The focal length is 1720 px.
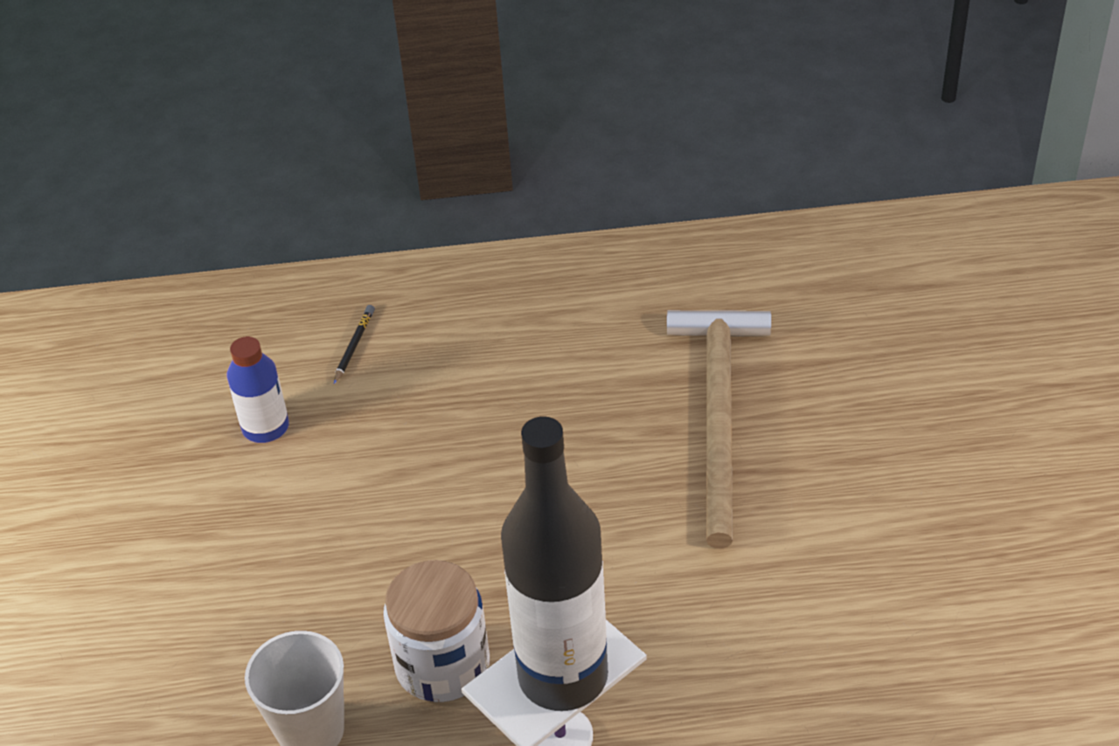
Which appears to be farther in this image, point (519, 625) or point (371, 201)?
point (371, 201)

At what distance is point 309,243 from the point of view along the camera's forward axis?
10.380ft

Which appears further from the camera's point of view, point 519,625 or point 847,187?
point 847,187

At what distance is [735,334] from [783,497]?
0.223m

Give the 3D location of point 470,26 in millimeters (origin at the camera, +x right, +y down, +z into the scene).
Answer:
(-153, -598, 2962)

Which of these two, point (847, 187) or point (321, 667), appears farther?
point (847, 187)

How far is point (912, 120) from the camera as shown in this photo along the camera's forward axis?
3.326 metres

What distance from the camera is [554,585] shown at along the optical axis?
1.286m

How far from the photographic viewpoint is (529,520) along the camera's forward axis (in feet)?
4.144

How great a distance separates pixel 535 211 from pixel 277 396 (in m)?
1.505

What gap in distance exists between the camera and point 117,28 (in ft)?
12.072

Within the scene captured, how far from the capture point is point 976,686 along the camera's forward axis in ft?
5.006

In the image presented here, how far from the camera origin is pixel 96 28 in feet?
12.085

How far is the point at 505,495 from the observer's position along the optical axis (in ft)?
5.598

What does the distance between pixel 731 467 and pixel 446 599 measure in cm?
35.3

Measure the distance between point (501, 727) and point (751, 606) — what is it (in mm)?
308

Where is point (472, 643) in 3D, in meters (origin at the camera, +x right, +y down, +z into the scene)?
(-0.076, 0.236, 1.500)
